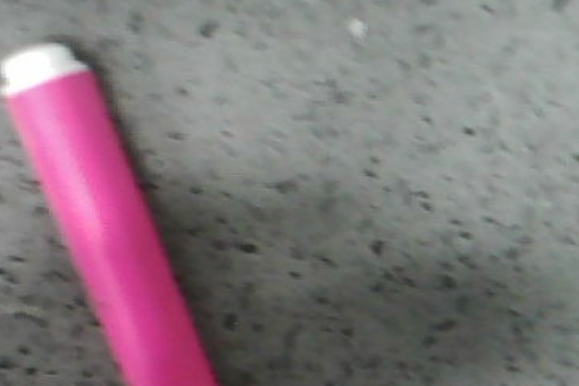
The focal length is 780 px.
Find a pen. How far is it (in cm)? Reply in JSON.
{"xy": [51, 92], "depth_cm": 13.0}
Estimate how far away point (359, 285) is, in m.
0.156
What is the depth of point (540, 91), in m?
0.156
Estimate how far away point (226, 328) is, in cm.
15.3
